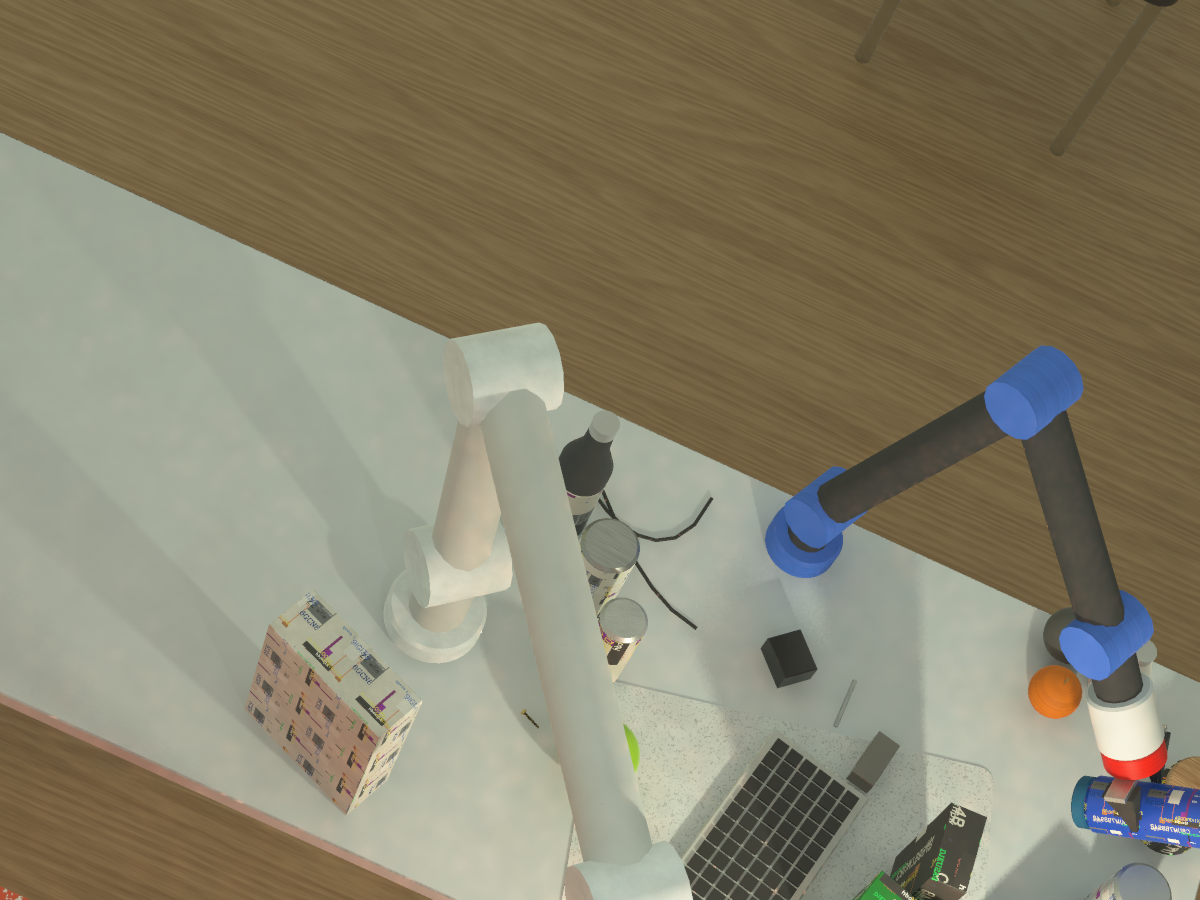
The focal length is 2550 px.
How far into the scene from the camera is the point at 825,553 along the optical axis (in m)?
2.918

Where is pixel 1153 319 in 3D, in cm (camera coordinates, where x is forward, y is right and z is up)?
(435.9, 94.7, 22.3)

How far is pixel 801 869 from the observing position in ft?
9.017

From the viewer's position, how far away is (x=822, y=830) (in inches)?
109.24

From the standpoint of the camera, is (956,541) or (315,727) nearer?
(315,727)

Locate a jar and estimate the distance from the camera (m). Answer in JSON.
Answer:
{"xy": [1156, 814], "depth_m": 2.679}

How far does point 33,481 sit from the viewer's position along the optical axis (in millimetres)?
2772

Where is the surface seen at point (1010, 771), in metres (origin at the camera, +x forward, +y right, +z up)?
(2.883, 0.464, -0.364)

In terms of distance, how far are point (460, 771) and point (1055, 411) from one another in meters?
0.753

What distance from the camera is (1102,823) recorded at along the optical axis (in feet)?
8.919

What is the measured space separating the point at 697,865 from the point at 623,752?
45.0 cm

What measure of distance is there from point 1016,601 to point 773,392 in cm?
117.5

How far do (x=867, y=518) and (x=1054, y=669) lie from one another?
1158mm

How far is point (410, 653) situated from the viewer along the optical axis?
2768 mm

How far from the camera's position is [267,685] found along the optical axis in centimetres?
261.4

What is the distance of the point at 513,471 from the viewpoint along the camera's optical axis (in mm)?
2365

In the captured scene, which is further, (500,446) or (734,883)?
(734,883)

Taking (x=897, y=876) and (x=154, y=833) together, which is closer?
(x=897, y=876)
